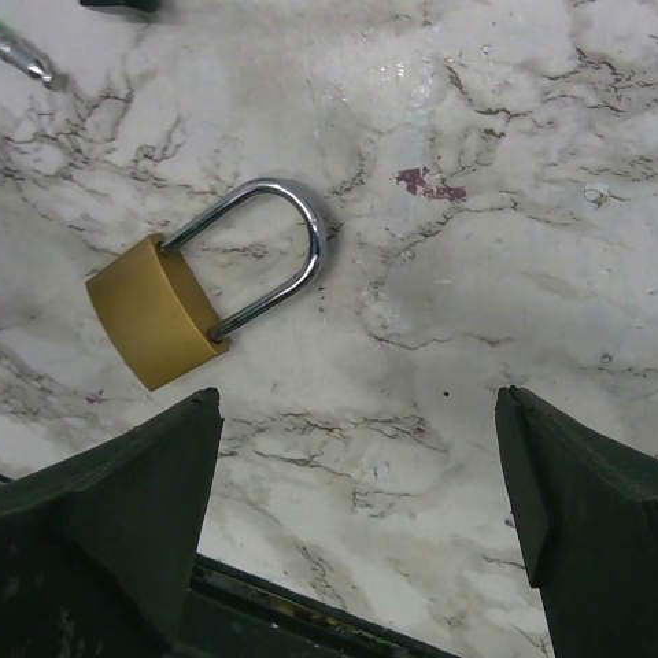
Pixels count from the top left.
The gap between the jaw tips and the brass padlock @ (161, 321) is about 11.6 cm.
